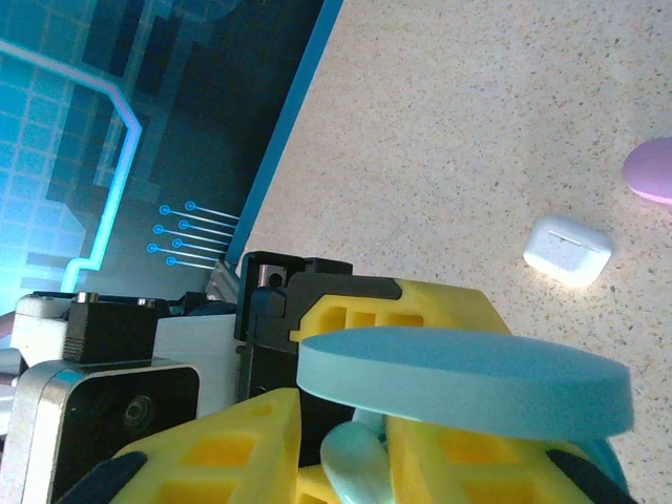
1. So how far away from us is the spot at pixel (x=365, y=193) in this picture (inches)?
~20.4 inches
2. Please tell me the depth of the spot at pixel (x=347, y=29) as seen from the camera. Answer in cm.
~61.2 centimeters
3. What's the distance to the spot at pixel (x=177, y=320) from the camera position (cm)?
~14.2 centimeters
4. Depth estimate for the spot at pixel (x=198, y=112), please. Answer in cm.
~66.5 centimeters
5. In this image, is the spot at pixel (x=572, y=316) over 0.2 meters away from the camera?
yes
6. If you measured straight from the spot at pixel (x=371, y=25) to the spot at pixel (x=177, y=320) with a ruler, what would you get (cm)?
~55.9 centimeters
